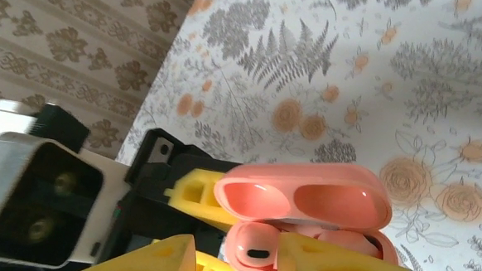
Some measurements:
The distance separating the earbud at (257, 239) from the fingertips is 1.7 centimeters.
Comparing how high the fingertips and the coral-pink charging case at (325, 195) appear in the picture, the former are lower.
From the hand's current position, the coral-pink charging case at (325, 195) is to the right.
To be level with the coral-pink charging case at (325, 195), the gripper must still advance 1.4 centimeters.
